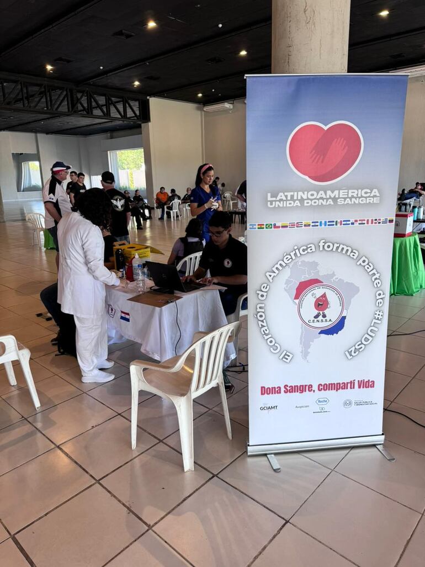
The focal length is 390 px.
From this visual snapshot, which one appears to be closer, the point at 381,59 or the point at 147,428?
the point at 147,428

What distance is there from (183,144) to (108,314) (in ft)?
42.5

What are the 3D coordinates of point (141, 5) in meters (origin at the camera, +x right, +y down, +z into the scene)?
(-1.13, -4.39, 6.18)

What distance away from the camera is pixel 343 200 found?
182cm

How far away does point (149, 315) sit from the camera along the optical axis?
251 cm

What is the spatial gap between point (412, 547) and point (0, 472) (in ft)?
6.37

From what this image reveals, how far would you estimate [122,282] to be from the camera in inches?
110

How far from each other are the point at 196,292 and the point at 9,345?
1.23 meters

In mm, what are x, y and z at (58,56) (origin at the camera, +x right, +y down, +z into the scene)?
(-3370, -4973, 8578)

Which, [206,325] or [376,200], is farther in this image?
[206,325]

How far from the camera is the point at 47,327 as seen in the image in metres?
3.98

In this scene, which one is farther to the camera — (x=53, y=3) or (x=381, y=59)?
(x=381, y=59)

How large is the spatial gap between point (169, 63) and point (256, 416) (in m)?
9.61

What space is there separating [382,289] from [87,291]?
185cm

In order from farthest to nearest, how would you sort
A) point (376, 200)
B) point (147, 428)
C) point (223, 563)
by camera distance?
point (147, 428), point (376, 200), point (223, 563)

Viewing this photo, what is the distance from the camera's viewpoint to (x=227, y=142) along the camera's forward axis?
1498cm

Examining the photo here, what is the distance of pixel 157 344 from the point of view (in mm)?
2469

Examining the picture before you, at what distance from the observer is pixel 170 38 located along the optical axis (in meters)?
7.74

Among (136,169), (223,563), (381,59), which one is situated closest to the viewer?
(223,563)

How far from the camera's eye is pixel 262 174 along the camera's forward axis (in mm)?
1754

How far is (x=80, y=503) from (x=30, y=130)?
22.1 metres

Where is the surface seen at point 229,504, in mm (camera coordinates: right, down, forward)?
(79, 1007, 1780)

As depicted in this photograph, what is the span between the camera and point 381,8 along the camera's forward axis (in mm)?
6586
